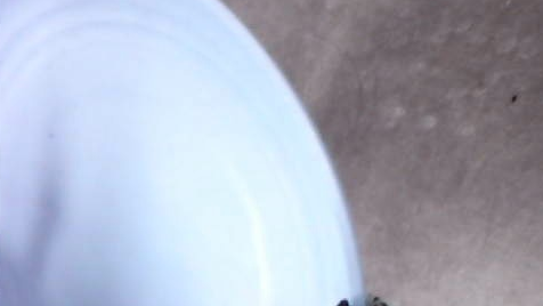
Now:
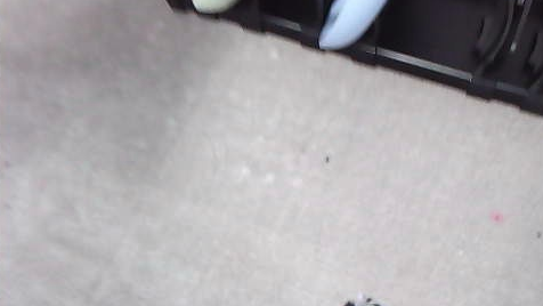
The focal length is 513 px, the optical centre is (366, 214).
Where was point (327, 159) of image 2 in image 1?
[514, 98]
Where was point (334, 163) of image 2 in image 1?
[524, 105]
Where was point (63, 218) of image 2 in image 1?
hidden
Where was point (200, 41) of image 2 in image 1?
out of view
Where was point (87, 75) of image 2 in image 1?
out of view
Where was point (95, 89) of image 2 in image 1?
out of view
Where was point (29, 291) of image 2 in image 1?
hidden
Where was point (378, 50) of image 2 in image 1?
out of view
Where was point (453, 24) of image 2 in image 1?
out of view
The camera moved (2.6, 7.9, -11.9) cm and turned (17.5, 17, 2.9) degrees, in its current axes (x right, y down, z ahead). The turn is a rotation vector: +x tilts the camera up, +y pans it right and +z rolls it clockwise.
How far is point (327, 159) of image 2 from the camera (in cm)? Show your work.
In image 1: (514, 98)
Lens distortion: small
With the camera's turn undone = (514, 98) rotated by (-17.5, -17, -2.9) degrees = (354, 256)
Disparity in y = 256 - 159 = 97 px
Pixels from centre = 256 - 214 = 42 px
Depth = (focal length * move down - pixels from centre * move ahead) / disparity = (513 * 7.9 - 42 * (-11.9)) / 97 = (4052.7 - (-499.8)) / 97 = 4552.5 / 97 = 46.9 cm
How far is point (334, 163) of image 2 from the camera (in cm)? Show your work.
In image 1: (524, 105)
Lens distortion: small
With the camera's turn undone = (524, 105) rotated by (-17.5, -17, -2.9) degrees = (363, 262)
Disparity in y = 262 - 163 = 99 px
Pixels from centre = 262 - 214 = 48 px
Depth = (focal length * move down - pixels from centre * move ahead) / disparity = (513 * 7.9 - 48 * (-11.9)) / 99 = (4052.7 - (-571.2)) / 99 = 4623.9 / 99 = 46.7 cm
